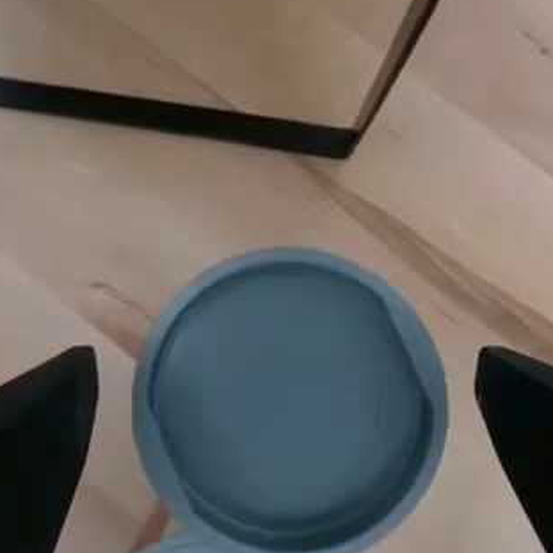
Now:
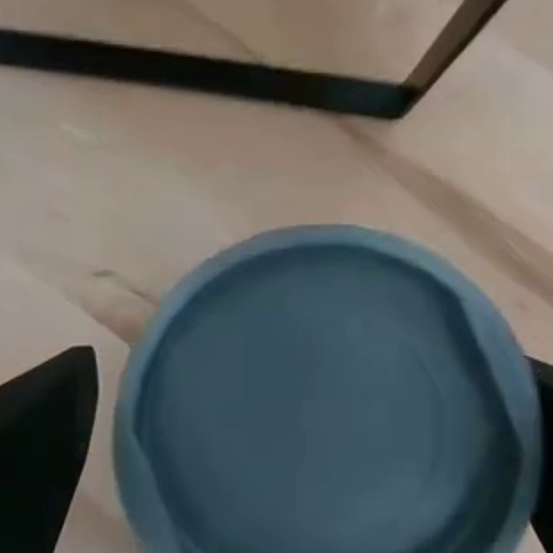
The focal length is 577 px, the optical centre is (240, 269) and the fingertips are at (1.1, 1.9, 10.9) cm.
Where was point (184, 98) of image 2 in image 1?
[168, 139]
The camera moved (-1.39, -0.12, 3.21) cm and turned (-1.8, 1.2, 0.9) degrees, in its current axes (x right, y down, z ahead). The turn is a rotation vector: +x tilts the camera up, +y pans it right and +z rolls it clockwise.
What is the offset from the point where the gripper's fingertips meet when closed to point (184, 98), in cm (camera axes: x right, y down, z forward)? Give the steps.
In image 1: (168, 139)
Lens distortion: small
Corrected for the turn = (168, 139) rotated by (1.8, -1.2, -0.9) degrees = (153, 121)
Parallax in x = 153 - 184 = -31 px
Pixels from centre = 153 - 240 = -87 px
Depth = (focal length * move right - pixels from centre * move ahead) / parallax = (577 * (-1.39) - (-87) * 3.21) / (-31) = (-802.03 - (-279.27)) / (-31) = -522.76 / (-31) = 16.9 cm
Right of the camera = (x - centre x) * depth / focal length = (184 - 240) * 16.9 / 577 = -1.6 cm
Down from the camera = (y - centre y) * depth / focal length = (98 - 269) * 16.9 / 577 = -5.0 cm
Offset = (right, down, depth) - fingertips = (-1.6, -5.0, 16.9) - (1.1, 1.9, 10.9) = (-2.7, -6.9, 6.0) cm
Between the fingers? no
